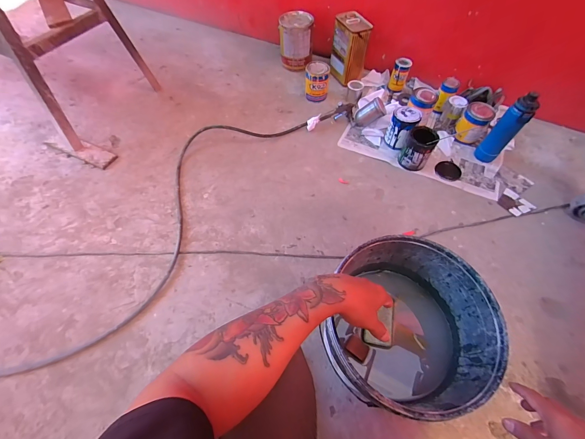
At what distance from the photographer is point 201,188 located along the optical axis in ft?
3.421

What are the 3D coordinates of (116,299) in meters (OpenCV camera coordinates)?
(-0.523, 0.239, 0.824)

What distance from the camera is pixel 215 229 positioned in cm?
94.9

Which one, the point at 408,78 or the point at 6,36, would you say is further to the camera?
the point at 408,78

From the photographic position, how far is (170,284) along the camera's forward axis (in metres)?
0.839

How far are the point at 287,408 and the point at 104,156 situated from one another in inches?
45.88

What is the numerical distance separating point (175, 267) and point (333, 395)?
0.575m

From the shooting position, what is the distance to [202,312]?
31.49 inches

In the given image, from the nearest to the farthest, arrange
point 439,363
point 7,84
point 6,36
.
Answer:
point 439,363
point 6,36
point 7,84

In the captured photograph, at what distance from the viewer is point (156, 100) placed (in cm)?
132.5

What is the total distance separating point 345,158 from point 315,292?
86.1cm

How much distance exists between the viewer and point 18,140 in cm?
116.6

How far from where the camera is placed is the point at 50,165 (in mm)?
1092

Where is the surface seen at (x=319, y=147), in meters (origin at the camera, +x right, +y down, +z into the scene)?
(0.113, -0.300, 1.162)

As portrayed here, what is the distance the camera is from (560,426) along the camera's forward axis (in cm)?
33.8

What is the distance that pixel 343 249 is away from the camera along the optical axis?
2.972ft

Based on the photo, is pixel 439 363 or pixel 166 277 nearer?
pixel 439 363

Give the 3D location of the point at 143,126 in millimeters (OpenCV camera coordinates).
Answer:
(-655, -409, 1223)

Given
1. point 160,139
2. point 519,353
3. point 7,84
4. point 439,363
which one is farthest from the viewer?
point 7,84

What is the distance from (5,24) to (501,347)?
1.489 meters

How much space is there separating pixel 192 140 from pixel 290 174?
0.432 meters

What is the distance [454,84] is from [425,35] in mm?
304

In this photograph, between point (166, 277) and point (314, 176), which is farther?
point (314, 176)
